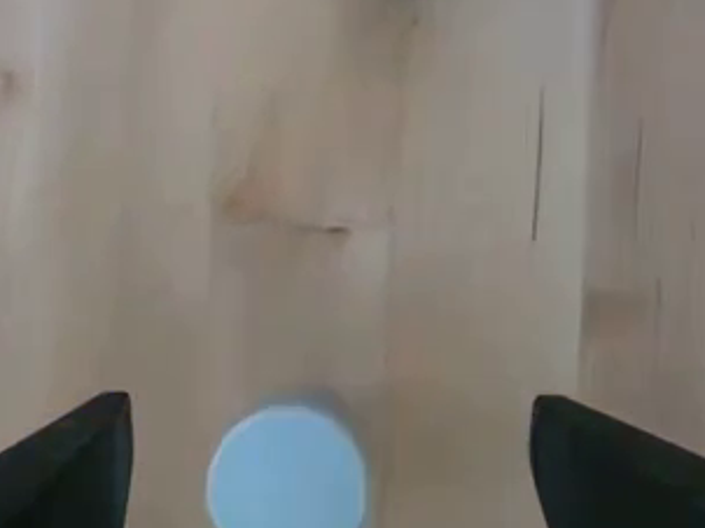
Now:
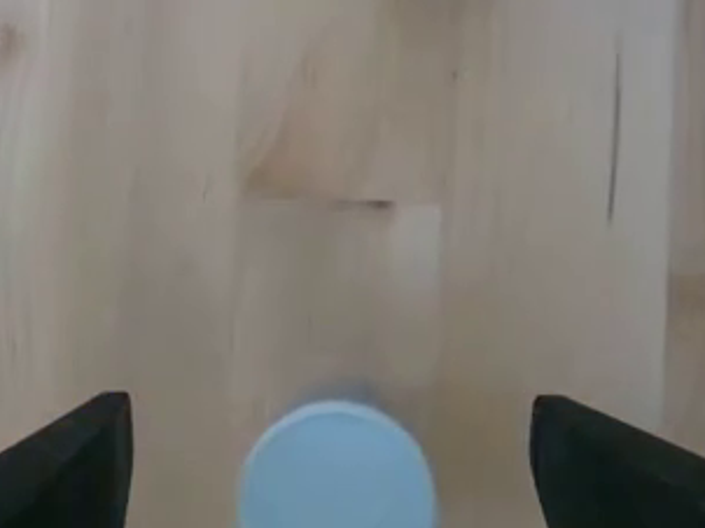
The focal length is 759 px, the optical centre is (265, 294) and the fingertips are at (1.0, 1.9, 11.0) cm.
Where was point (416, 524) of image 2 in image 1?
[351, 507]
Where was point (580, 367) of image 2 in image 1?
[508, 370]
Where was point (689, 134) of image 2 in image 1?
[601, 169]
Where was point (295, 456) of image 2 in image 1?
[250, 454]
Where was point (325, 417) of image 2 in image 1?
[276, 418]
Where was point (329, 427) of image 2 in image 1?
[279, 428]
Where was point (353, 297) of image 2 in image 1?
[312, 311]
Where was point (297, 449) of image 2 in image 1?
[251, 448]
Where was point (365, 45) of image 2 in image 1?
[322, 91]
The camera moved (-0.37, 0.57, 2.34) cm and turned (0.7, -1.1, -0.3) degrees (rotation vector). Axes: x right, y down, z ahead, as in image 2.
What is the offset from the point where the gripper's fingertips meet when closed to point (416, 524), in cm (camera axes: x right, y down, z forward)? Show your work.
Same point in image 1: (351, 507)
Lens distortion: small
With the camera's turn undone = (351, 507) rotated by (-0.7, 1.1, 0.3) degrees = (365, 518)
Parallax in x = 365 - 416 = -51 px
Pixels from centre = 365 - 265 = 100 px
Depth = (focal length × move right - pixels from centre × move ahead) / parallax = (759 × (-0.37) - 100 × 2.34) / (-51) = (-280.83 - 234) / (-51) = -514.83 / (-51) = 10.1 cm
Right of the camera = (x - centre x) × depth / focal length = (416 - 265) × 10.1 / 759 = 2.0 cm
Down from the camera = (y - centre y) × depth / focal length = (524 - 294) × 10.1 / 759 = 3.1 cm
From the fingertips = (right, down, depth) - fingertips = (2.0, 3.1, 10.1) - (1.0, 1.9, 11.0) = (1.0, 1.2, -0.9) cm
Between the fingers? yes
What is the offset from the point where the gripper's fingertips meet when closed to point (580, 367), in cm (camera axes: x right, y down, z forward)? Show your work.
Same point in image 1: (508, 370)
Lens distortion: small
With the camera's turn undone = (508, 370) rotated by (-0.7, 1.1, 0.3) degrees = (524, 381)
Parallax in x = 524 - 580 = -56 px
Pixels from centre = 524 - 265 = 259 px
Depth = (focal length × move right - pixels from centre × move ahead) / parallax = (759 × (-0.37) - 259 × 2.34) / (-56) = (-280.83 - 606.06) / (-56) = -886.89 / (-56) = 15.8 cm
Right of the camera = (x - centre x) × depth / focal length = (580 - 265) × 15.8 / 759 = 6.6 cm
Down from the camera = (y - centre y) × depth / focal length = (367 - 294) × 15.8 / 759 = 1.5 cm
From the fingertips = (right, down, depth) - fingertips = (6.6, 1.5, 15.8) - (1.0, 1.9, 11.0) = (5.6, -0.4, 4.8) cm
Between the fingers? no
